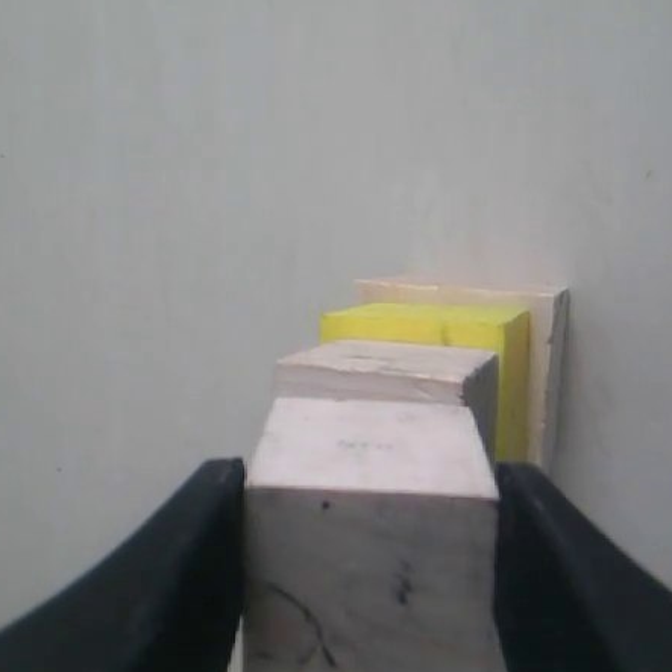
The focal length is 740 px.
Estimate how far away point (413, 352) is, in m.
0.209
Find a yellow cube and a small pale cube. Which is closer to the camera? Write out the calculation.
Yellow cube: at (484, 328), depth ≈ 22.1 cm
Small pale cube: at (373, 495), depth ≈ 10.5 cm
Compare the depths: 10.5 < 22.1
Closer to the camera: small pale cube
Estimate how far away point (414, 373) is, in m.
0.181
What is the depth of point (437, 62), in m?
0.356
